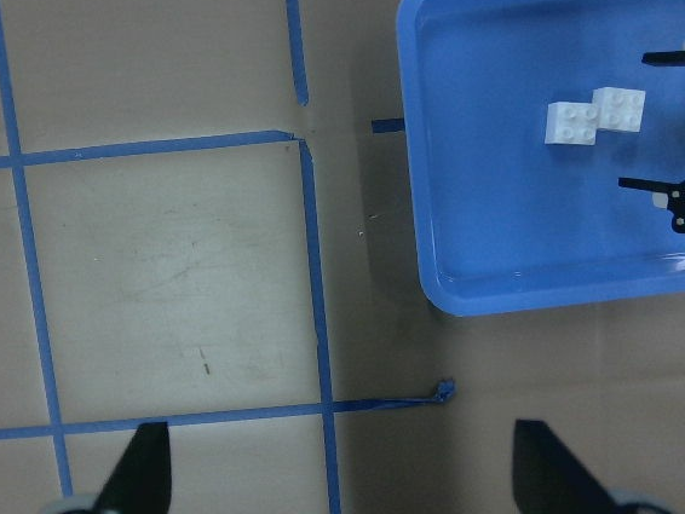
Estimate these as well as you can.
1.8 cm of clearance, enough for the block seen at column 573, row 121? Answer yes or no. No
